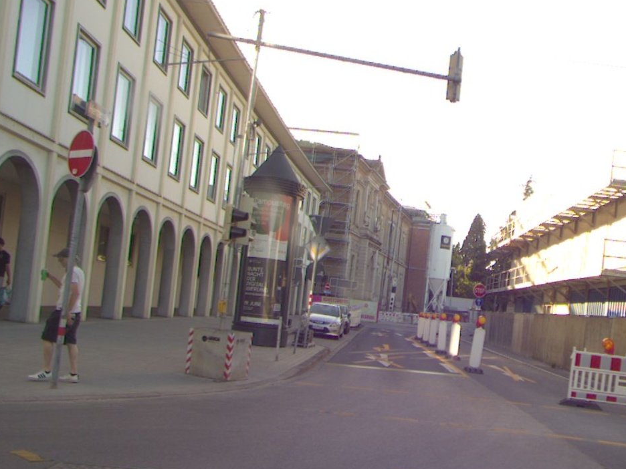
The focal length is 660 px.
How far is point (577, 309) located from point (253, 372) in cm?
1790

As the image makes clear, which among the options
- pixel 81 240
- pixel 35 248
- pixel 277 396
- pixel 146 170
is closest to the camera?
pixel 277 396

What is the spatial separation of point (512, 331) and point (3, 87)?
25592 mm

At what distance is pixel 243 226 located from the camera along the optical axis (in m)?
11.9

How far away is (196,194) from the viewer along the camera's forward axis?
98.3 feet

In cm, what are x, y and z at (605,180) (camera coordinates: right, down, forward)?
(1112, -207, 2401)

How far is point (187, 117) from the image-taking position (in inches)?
1103

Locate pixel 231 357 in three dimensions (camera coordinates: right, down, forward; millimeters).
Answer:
(-1297, 1955, 11074)

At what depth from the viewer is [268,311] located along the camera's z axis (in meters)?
18.2

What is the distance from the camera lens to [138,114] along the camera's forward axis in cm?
2305

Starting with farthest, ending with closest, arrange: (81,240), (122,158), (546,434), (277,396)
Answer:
(122,158) → (81,240) → (277,396) → (546,434)

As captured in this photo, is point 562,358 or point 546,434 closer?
point 546,434

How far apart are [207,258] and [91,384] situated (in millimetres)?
23680

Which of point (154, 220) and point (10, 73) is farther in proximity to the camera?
point (154, 220)

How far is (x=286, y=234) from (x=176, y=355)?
598cm

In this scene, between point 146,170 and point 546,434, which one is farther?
point 146,170

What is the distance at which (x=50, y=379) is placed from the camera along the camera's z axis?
917 centimetres

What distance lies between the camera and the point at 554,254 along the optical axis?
1029 inches

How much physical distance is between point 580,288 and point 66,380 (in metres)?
21.5

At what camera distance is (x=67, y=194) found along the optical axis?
24.3 meters

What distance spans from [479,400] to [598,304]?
14.0m

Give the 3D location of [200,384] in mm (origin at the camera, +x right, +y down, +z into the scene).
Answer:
(-1663, 2208, 10319)

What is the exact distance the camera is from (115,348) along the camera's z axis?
13440 millimetres
